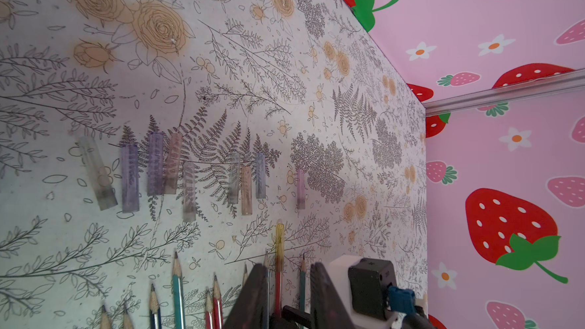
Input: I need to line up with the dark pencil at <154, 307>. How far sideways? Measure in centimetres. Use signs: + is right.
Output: -10.1
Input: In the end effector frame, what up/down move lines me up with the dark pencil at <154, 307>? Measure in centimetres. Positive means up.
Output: -8.6
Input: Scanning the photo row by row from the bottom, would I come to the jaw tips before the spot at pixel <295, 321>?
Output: no
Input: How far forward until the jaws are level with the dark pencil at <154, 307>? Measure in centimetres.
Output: 3.3
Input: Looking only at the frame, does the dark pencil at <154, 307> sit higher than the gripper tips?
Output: no
